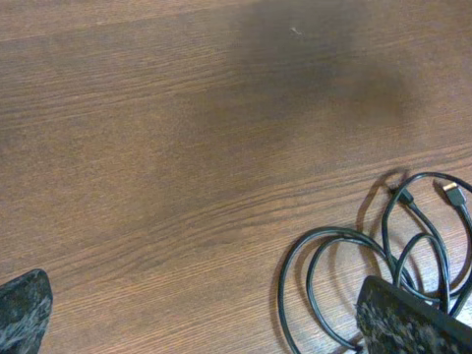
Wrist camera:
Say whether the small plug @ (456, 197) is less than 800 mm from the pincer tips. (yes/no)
Yes.
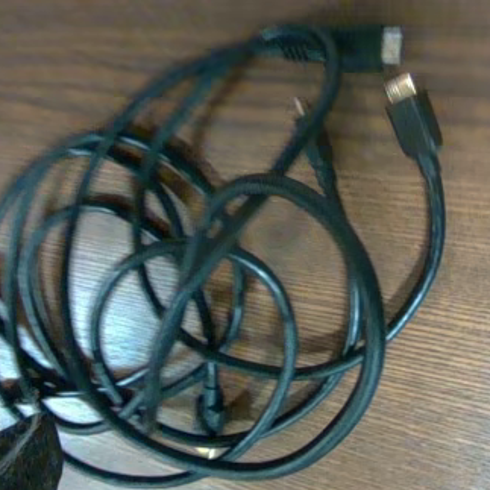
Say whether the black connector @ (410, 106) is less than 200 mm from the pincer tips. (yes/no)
Yes.
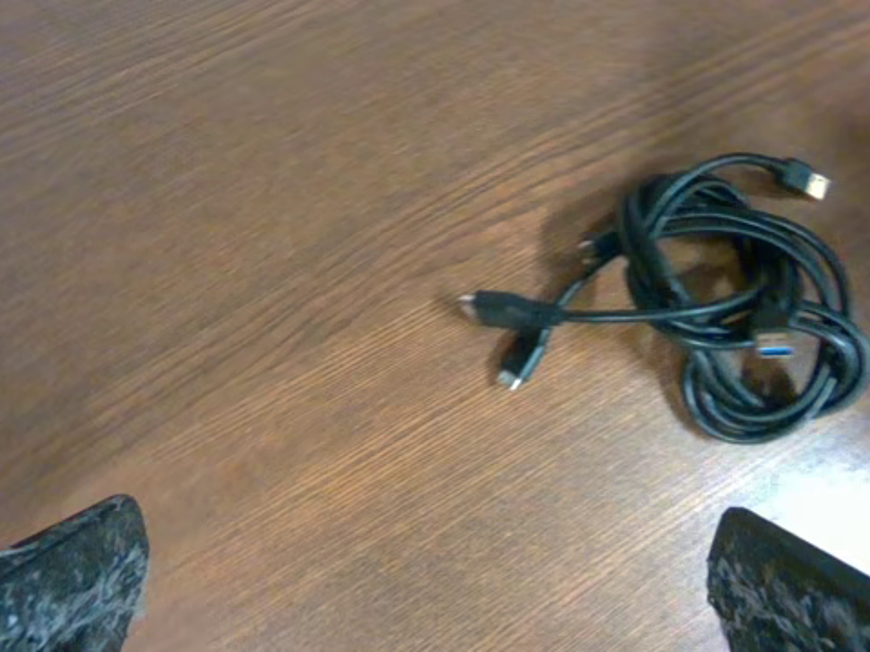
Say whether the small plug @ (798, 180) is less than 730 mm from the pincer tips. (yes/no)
Yes.
